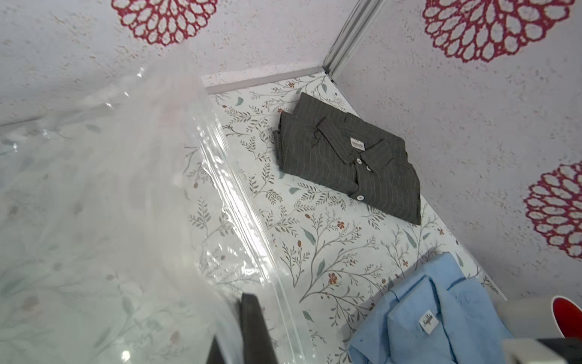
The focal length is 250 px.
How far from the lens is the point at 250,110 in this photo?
1.604 ft

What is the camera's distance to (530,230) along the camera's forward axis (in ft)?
1.833

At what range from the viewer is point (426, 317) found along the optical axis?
0.449 metres

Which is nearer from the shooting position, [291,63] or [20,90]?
[20,90]

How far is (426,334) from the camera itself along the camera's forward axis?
0.436 metres

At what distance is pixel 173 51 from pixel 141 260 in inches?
12.42

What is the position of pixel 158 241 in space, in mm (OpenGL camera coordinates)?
(-181, -76, -320)

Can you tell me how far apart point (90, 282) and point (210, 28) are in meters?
0.392

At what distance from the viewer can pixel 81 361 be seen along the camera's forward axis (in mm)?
240

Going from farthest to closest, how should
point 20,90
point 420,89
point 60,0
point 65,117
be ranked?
point 420,89 > point 65,117 > point 20,90 > point 60,0

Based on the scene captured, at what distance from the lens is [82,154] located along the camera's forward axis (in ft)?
1.056

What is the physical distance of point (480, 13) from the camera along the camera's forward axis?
494 mm

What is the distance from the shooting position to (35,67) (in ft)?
0.891

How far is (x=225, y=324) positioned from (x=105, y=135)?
12.30 inches

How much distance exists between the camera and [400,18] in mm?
580

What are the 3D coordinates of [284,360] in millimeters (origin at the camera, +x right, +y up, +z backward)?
(-12, -208, -332)

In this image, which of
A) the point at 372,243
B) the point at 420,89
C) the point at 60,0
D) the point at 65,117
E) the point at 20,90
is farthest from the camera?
the point at 420,89

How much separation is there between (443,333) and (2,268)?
1.989 ft

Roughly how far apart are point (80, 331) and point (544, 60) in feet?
2.437

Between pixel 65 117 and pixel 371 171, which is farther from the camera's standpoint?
pixel 371 171

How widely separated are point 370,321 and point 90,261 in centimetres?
38.5

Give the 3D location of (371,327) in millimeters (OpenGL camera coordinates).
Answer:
(108, -191, -394)
